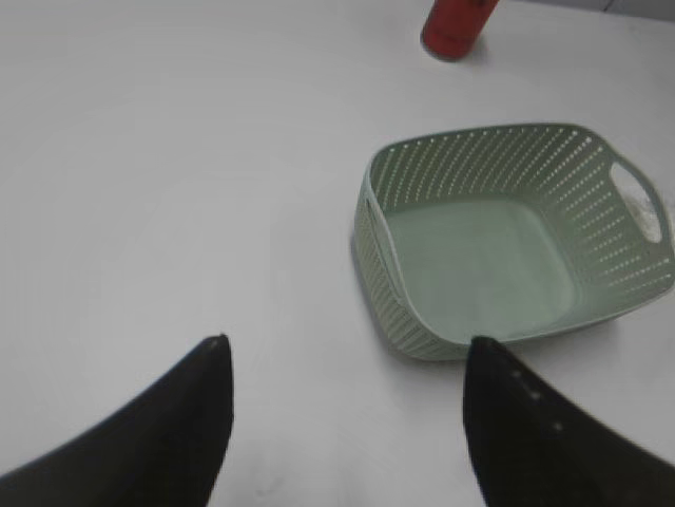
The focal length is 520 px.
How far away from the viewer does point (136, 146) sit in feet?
1.333

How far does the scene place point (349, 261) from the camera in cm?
39.4

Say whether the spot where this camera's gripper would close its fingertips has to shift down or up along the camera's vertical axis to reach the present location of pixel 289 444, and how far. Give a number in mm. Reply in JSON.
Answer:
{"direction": "down", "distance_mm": 99}

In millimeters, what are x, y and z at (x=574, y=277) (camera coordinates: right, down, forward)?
(187, 31, 417)

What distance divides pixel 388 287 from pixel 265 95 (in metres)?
0.228

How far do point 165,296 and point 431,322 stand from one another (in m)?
0.192

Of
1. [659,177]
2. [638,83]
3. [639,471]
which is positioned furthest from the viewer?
[638,83]

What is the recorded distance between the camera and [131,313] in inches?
13.81

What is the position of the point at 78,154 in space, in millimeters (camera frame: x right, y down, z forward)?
(-198, -64, 395)

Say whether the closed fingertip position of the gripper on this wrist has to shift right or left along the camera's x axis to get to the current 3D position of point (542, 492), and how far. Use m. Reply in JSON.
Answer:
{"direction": "right", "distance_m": 0.028}

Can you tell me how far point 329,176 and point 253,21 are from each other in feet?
0.589

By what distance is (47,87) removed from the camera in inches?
16.38

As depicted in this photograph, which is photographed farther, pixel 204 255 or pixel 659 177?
pixel 659 177

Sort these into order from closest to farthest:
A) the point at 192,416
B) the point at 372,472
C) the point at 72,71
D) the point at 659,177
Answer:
1. the point at 192,416
2. the point at 372,472
3. the point at 72,71
4. the point at 659,177

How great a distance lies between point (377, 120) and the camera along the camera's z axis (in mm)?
458

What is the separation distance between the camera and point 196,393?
3.64 inches

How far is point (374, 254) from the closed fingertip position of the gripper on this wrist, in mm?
211

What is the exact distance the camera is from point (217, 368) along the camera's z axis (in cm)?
10.5

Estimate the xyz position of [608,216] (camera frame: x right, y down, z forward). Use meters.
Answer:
(0.199, -0.017, 0.388)

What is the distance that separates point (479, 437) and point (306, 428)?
0.824 ft

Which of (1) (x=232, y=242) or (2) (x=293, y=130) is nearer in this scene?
(1) (x=232, y=242)

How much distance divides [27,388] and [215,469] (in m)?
0.276

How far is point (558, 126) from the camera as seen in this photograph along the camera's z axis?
0.387 meters

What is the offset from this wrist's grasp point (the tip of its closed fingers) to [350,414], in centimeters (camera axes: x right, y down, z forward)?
(0.5, 8.5, 22.7)

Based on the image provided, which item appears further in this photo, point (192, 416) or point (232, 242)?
point (232, 242)

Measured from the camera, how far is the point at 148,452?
0.238 feet
